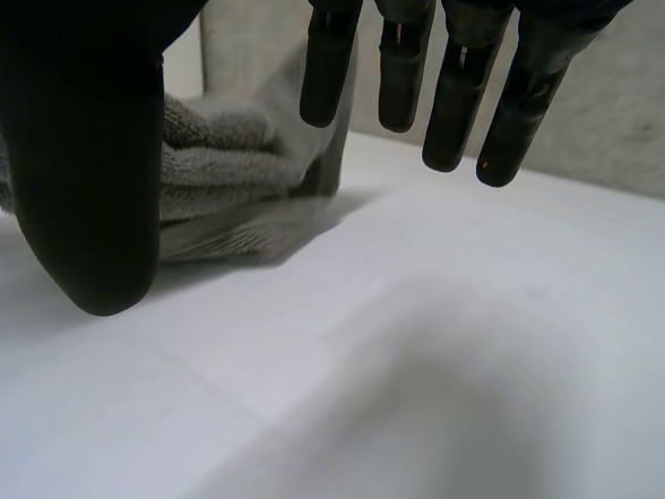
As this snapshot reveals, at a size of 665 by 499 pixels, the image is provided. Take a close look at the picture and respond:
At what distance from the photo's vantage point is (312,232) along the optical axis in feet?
1.28

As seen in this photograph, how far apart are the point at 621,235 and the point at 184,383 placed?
413 mm

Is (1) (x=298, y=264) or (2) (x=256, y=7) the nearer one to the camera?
(1) (x=298, y=264)

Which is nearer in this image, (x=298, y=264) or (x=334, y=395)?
(x=334, y=395)

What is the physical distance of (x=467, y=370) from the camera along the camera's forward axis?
0.819 ft

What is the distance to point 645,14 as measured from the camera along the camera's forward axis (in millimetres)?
489

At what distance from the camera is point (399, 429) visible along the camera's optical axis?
214 mm

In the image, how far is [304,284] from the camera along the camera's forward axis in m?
0.32

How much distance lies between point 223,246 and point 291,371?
127mm

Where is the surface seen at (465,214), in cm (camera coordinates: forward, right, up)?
(45.0, 13.3, 3.5)

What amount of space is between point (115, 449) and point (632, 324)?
1.030ft

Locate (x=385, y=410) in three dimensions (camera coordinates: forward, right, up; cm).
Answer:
(22.3, 2.6, -8.1)

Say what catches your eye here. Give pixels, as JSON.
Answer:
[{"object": "towel", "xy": [231, 171]}]

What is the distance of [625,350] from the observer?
0.27 metres

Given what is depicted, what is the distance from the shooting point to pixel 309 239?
14.95 inches

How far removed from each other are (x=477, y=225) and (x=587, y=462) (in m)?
0.25

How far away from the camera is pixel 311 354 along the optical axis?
0.835ft
